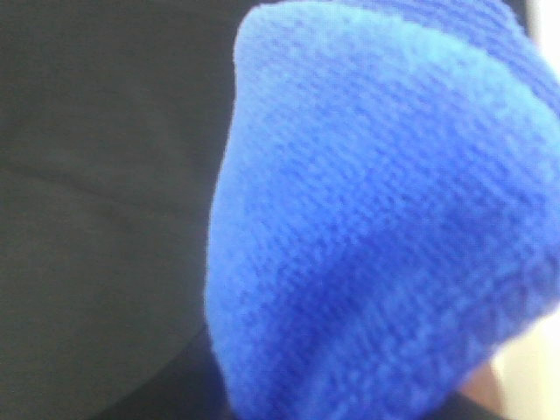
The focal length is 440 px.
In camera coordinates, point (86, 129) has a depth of 54cm.
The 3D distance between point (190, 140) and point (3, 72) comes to 25cm.
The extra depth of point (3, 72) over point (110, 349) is 10cm.
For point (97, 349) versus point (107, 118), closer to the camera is point (97, 349).
